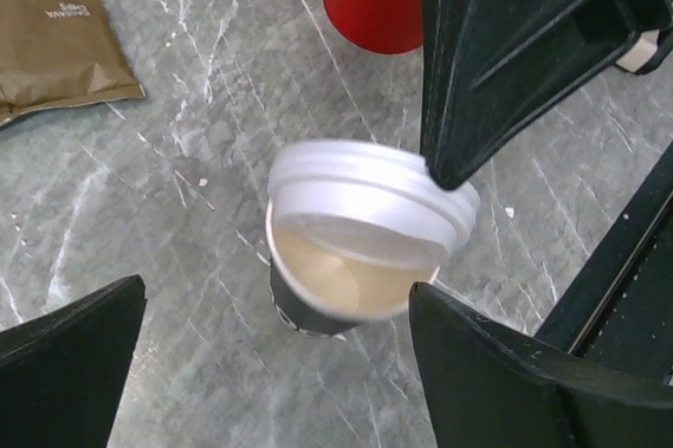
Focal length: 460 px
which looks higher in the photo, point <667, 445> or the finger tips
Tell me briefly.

The finger tips are higher in the photo.

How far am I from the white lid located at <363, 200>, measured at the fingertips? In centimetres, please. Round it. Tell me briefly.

5 cm from the fingertips.

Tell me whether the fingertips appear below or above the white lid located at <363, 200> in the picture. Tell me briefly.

In the picture, the fingertips are below the white lid located at <363, 200>.

